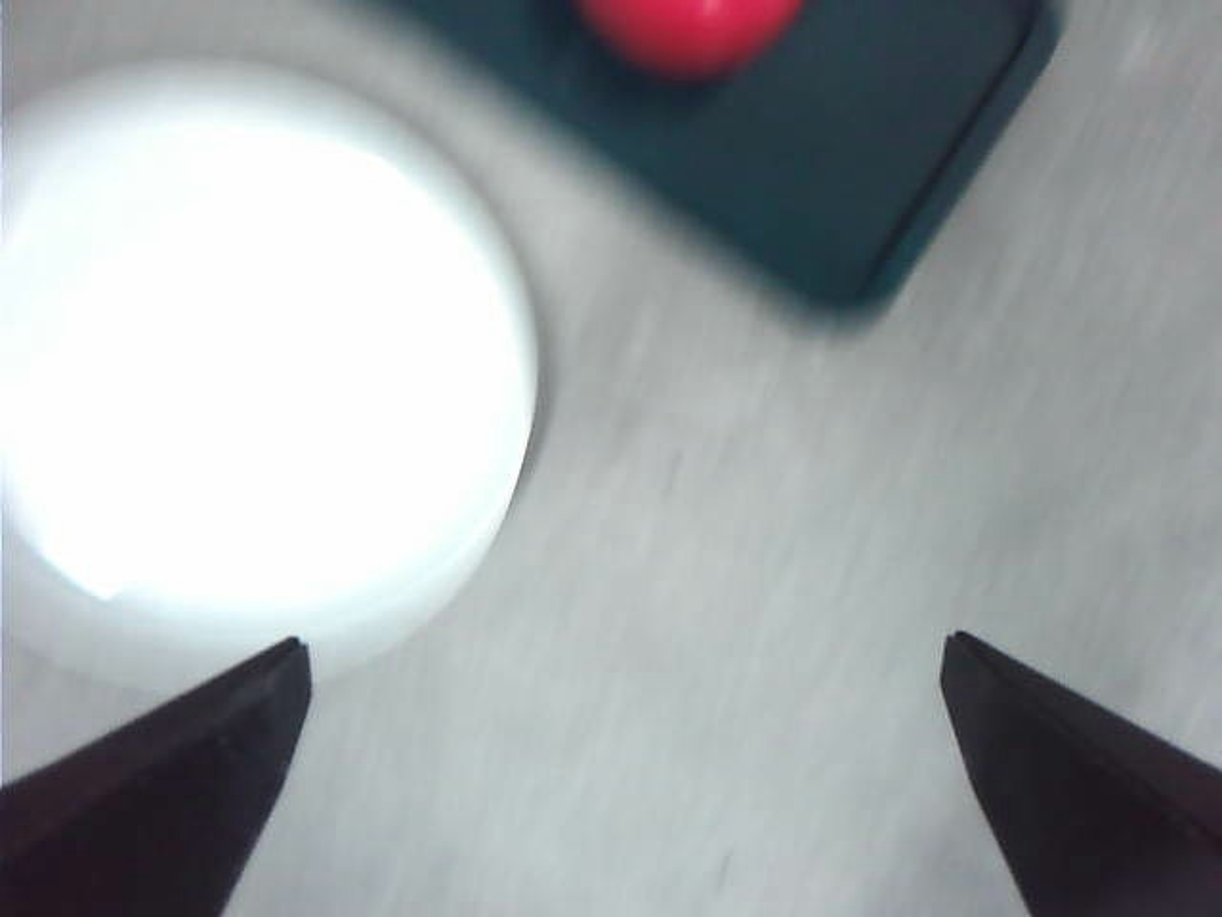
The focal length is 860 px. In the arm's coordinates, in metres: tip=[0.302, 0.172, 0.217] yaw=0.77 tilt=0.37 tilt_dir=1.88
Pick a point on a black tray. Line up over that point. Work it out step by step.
Black tray: pixel (825, 161)
Spot straight below the gripper: (535, 516)
Offset right in the picture ≈ 0.103 m
Offset up in the picture ≈ 0.130 m
Picture right, in the arm's axes = (cos(yaw), sin(yaw)) = (cos(0.77), sin(0.77)) = (0.718, 0.696)
Picture up, in the arm's axes = (-sin(yaw), cos(yaw)) = (-0.696, 0.718)
Move = offset right * picture right + offset up * picture up = 0.103 * (0.718, 0.696) + 0.130 * (-0.696, 0.718) = (-0.017, 0.165) m
New position = tip + move = (0.302, 0.172) + (-0.017, 0.165) = (0.285, 0.337) m
Length of the move = sqrt((-0.017)^2 + 0.165^2) = 0.166 m
Lined up before the move (within 0.02 m)? 0.166 >= 0.02, so no
